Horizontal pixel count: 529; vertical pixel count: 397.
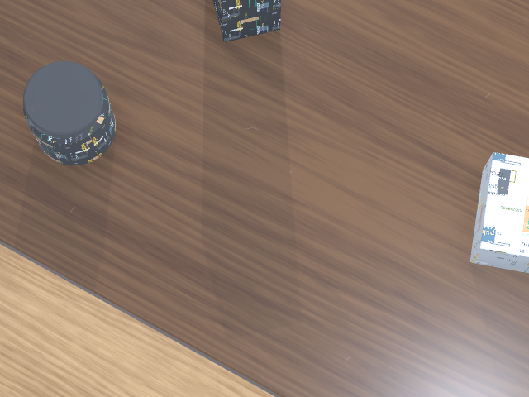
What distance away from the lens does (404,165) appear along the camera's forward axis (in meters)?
1.236

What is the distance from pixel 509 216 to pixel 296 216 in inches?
8.72

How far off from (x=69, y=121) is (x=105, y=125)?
4.8cm

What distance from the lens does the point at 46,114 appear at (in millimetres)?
1151

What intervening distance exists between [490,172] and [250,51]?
29.9 cm

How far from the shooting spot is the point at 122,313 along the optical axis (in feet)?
6.840

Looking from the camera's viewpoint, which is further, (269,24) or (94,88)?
(269,24)

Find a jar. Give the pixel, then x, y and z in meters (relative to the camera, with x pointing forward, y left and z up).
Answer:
(69,112), at (1.152, 0.195, 0.085)

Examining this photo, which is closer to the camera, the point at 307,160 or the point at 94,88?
the point at 94,88

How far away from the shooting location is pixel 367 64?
4.168 ft

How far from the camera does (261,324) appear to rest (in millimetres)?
1187

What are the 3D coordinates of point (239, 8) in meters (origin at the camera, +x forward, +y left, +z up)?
(1.206, 0.026, 0.199)

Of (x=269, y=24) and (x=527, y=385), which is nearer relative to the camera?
(x=527, y=385)

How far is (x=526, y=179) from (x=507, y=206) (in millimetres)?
35

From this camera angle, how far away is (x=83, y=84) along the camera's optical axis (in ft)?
3.808

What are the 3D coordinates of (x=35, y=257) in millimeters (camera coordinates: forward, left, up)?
(1207, 240, -62)

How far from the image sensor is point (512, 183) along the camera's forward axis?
1167 mm

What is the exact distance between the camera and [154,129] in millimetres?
1248
